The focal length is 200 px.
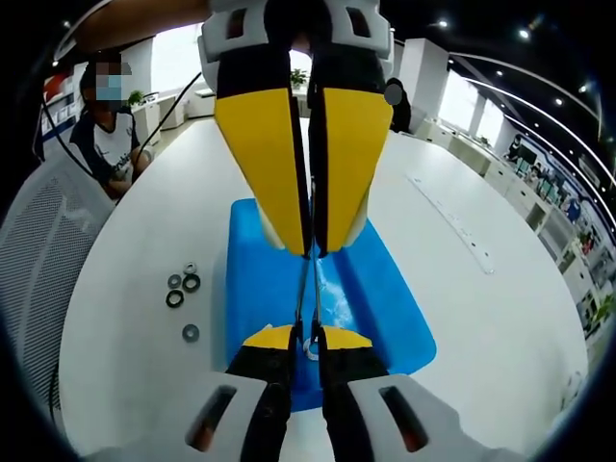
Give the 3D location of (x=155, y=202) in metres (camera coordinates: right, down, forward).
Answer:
(-0.233, -0.049, 0.239)

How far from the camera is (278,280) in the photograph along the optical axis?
0.18 metres

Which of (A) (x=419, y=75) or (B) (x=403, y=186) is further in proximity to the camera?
(A) (x=419, y=75)

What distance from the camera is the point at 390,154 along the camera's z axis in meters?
0.51

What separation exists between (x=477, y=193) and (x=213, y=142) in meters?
0.76

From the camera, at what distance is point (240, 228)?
0.581ft

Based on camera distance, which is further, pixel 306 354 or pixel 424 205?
pixel 424 205

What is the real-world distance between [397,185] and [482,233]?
0.21 m

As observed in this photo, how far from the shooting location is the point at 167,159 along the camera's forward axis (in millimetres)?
350

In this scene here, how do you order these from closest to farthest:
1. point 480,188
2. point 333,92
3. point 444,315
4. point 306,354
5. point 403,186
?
point 333,92 < point 306,354 < point 444,315 < point 403,186 < point 480,188

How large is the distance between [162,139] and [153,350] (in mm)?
3909

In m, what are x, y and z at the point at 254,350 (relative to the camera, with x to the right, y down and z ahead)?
(-0.024, 0.050, 0.076)

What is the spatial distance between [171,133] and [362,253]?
4138 mm

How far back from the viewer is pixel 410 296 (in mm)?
124

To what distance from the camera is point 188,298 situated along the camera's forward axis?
15.2 centimetres

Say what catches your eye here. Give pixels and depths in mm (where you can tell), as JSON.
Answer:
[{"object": "person", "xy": [107, 135]}, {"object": "small washer", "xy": [310, 349], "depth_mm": 136}]

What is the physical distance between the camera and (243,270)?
0.590ft

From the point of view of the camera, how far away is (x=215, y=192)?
0.27 m
